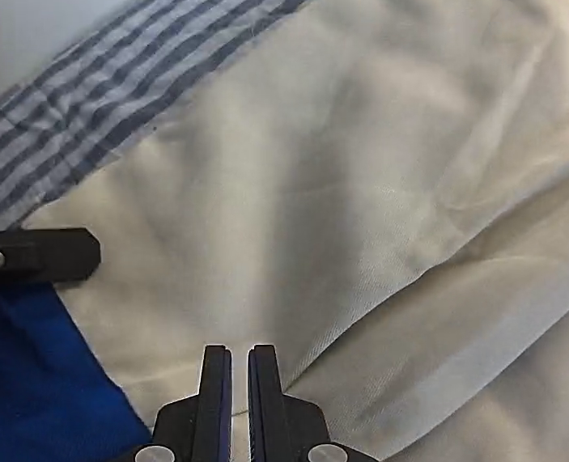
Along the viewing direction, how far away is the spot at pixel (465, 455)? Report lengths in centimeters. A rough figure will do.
~13 centimeters
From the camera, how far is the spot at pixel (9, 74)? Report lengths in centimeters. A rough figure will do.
~29 centimeters
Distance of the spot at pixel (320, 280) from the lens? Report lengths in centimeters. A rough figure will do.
~16 centimeters
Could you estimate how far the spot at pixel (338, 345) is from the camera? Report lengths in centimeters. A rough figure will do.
~16 centimeters
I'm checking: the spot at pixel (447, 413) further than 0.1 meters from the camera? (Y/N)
Y
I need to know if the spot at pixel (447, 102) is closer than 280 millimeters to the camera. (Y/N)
Y
